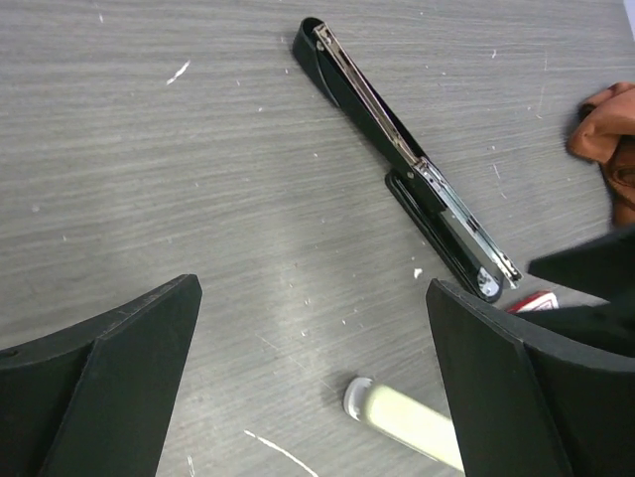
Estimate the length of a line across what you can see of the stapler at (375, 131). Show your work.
True size ≈ 28.3 cm
Edge pixels: (298, 32), (501, 292)
Size in the image = sqrt((501 - 298)^2 + (292 - 32)^2) = 330 px
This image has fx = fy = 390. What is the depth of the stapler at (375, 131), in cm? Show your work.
Depth = focal length * true size / size in the image = 390 * 28.3 / 330 = 33.4 cm
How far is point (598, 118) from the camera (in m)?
0.438
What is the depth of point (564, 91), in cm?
47.4
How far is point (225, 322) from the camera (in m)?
0.257
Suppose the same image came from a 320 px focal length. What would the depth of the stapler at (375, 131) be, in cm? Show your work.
Depth = focal length * true size / size in the image = 320 * 28.3 / 330 = 27.4 cm
